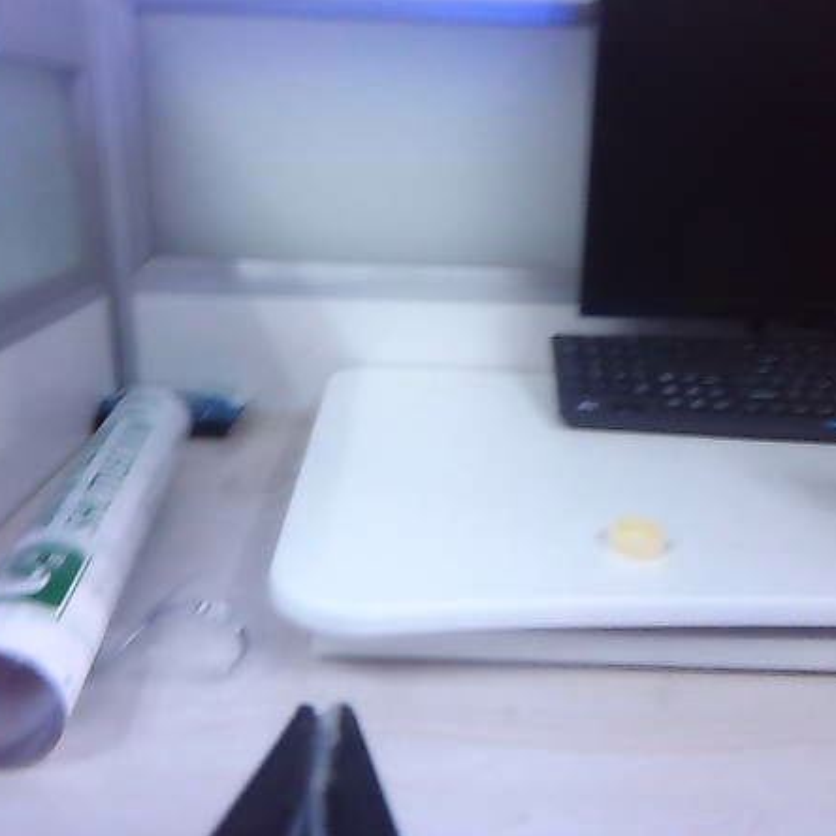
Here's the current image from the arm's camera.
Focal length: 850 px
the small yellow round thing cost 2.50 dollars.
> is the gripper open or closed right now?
closed
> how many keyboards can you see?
one
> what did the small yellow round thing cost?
the small yellow round thing cost 2.50 dollars.
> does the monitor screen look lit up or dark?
dark
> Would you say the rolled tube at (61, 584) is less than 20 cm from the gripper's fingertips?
no
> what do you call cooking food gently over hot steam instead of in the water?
steaming
